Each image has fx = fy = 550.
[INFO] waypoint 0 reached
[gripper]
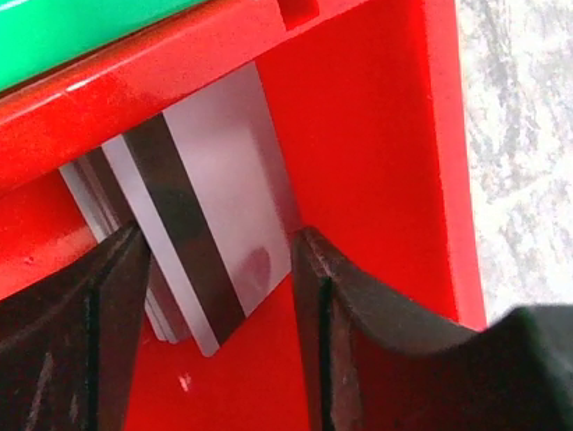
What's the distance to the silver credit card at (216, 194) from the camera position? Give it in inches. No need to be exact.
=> Roughly 6 in.
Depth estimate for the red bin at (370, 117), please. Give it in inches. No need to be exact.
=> 5 in or so.
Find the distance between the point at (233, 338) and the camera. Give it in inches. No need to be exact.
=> The camera is 7 in from the point at (233, 338).
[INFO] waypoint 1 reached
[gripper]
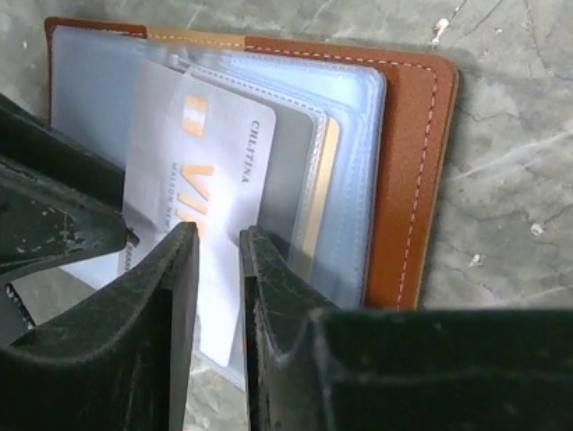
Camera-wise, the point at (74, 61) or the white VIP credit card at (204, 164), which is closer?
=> The white VIP credit card at (204, 164), by the look of it.
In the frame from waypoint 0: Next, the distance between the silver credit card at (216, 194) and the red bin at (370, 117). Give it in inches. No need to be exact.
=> 2 in or so.
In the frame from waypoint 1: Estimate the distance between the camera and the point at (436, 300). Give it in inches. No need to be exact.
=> 5 in, roughly.
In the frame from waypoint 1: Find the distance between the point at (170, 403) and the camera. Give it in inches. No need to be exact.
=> The camera is 4 in from the point at (170, 403).
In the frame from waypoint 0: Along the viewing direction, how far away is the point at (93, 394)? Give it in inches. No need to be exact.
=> About 3 in from the camera.
